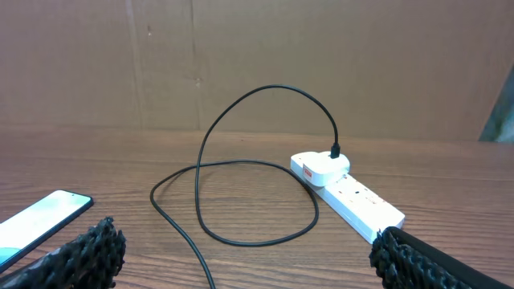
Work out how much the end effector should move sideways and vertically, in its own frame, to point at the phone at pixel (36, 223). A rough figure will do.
left: 29 centimeters; down: 17 centimeters

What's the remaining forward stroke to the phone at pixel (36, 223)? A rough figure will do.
about 19 centimeters

